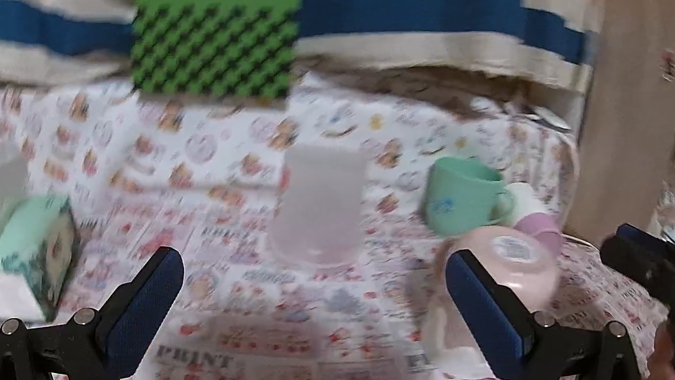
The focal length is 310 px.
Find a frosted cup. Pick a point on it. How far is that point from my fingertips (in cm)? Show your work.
Where the fingertips would meet: pixel (311, 241), depth: about 13.1 cm
Frosted cup: pixel (319, 207), depth: about 28.0 cm
Forward = object depth - fingertip depth = 28.0 - 13.1 = 14.9 cm
Right of the fingertips: about 0.7 cm
Down from the fingertips: about 0.8 cm
Total distance = sqrt(forward^2 + right^2 + down^2) = sqrt(14.9^2 + 0.7^2 + 0.8^2) = 14.9 cm
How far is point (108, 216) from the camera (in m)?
0.311
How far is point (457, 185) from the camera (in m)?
0.328
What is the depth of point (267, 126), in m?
0.340
